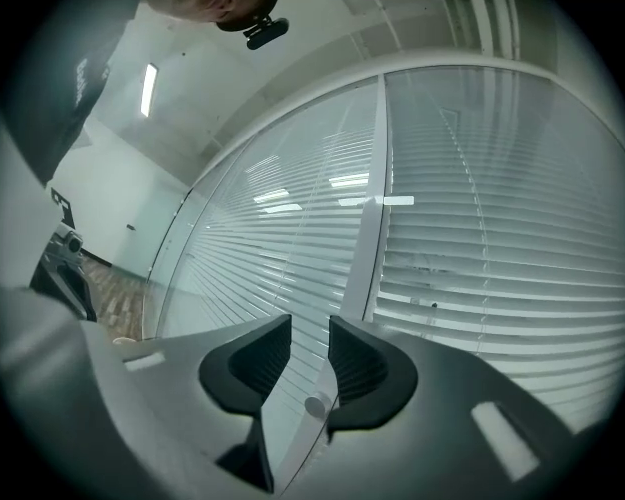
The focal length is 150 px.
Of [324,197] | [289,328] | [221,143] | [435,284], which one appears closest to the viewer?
[289,328]

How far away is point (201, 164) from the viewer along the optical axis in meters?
2.865

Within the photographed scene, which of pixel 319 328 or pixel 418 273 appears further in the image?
pixel 319 328

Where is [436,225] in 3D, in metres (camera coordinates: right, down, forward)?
(0.161, -0.031, 0.161)

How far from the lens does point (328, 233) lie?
0.287 meters

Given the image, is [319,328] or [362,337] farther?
[319,328]

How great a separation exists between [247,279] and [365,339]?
358 millimetres

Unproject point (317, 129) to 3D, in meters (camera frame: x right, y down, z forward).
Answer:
(0.019, -0.485, 0.509)

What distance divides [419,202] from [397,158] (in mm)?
116

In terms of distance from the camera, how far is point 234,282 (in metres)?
0.393

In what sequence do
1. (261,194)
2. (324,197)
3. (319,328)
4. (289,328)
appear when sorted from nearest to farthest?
(289,328), (319,328), (324,197), (261,194)

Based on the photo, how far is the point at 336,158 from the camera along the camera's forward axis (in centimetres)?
35.9

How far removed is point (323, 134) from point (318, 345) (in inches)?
24.35

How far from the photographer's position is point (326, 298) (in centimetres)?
24.0

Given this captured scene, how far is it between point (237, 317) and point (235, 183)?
0.698m

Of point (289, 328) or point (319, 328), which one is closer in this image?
point (289, 328)

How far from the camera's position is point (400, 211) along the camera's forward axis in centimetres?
19.9

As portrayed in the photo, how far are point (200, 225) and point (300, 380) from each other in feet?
3.033

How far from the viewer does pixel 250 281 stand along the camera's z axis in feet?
1.178

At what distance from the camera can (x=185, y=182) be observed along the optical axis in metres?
2.722

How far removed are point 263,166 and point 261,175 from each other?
7.8 cm

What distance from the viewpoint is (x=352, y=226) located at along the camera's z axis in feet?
0.865

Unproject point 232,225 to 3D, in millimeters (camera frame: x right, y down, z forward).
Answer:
(-307, -93, 535)
